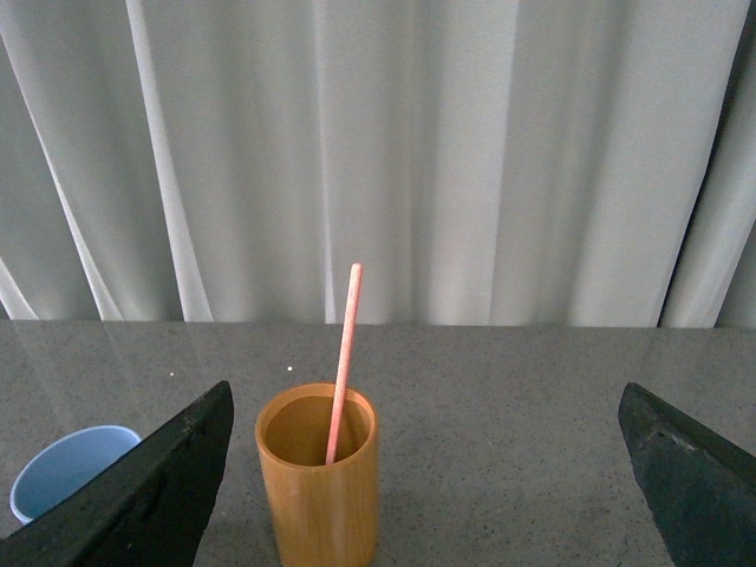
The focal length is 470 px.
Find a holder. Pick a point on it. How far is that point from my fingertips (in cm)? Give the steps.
Where the fingertips would meet: pixel (415, 395), depth ≈ 10.0 cm
Holder: pixel (320, 484), depth ≈ 28.8 cm
Ahead = object depth − fingertip depth = 28.8 − 10.0 = 18.8 cm
Right of the fingertips ≈ -4.3 cm
Down from the fingertips ≈ 9.8 cm
Total distance = √(ahead² + right² + down²) = √(18.8² + (-4.3)² + 9.8²) = 21.6 cm
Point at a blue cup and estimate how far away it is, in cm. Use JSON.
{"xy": [66, 468], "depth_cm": 33.9}
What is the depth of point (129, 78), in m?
0.53
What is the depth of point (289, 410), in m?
0.34
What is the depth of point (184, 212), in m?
0.56
